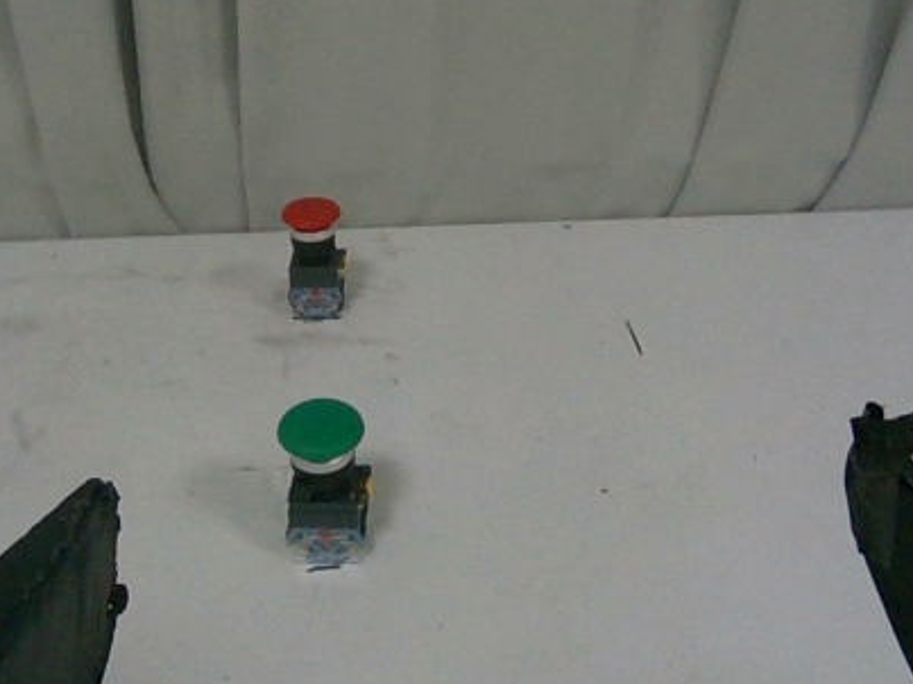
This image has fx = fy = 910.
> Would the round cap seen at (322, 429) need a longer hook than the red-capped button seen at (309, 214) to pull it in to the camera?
No
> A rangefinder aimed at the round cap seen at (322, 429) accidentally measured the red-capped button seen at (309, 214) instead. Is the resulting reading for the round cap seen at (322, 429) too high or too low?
Too high
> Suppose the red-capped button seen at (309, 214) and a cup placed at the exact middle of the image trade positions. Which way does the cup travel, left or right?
Left
